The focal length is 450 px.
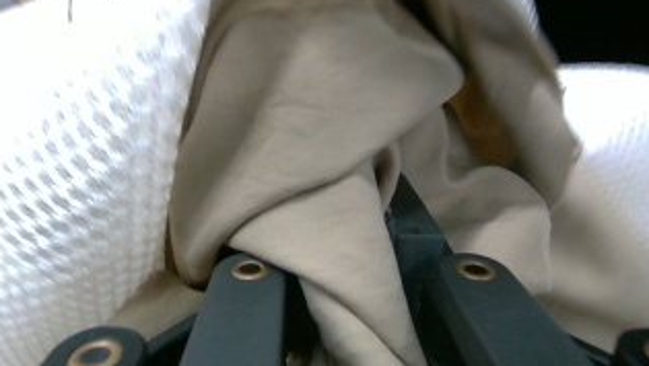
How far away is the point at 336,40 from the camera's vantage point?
0.07 m

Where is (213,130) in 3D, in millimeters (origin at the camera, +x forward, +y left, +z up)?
(74, 19, 9)

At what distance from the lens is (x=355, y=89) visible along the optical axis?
7.4 centimetres

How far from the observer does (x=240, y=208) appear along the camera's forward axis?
0.07m

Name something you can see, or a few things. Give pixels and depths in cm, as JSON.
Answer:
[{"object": "soft beige cloth garment", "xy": [316, 128], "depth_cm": 7.2}]

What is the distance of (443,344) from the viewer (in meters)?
0.07

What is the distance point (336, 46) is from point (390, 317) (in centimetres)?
4.3

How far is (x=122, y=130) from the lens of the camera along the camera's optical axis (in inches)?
2.75

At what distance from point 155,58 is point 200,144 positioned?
0.052 ft

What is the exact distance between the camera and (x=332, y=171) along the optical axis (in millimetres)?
72

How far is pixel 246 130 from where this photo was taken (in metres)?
0.07

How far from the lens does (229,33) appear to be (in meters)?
0.07

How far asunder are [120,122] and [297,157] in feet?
0.10

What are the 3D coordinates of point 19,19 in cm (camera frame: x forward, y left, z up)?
(40.2, 29.1, 15.6)
